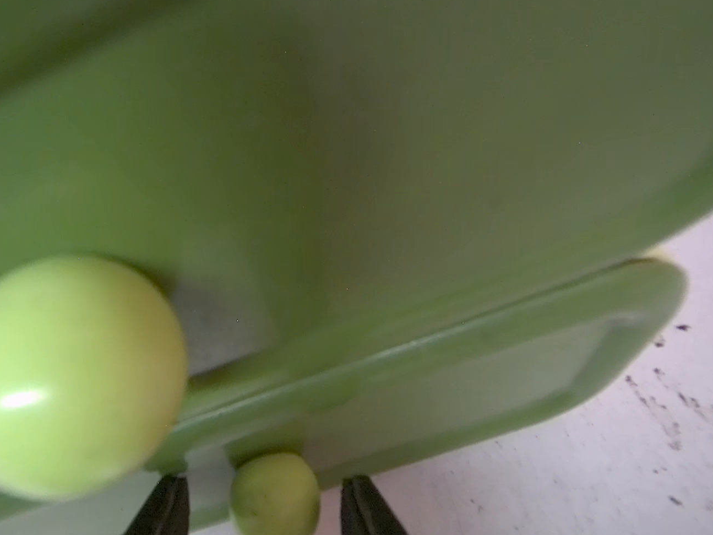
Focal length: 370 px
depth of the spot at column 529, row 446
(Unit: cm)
It's roughly 13.5 centimeters from the lens.
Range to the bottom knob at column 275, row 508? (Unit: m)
That's 0.084 meters.
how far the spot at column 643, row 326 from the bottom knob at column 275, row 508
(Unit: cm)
It's about 8.6 centimeters.
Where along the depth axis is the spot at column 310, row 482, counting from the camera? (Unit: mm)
Somewhere near 91 millimeters.
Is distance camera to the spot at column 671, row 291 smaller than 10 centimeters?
yes
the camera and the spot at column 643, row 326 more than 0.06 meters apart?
yes
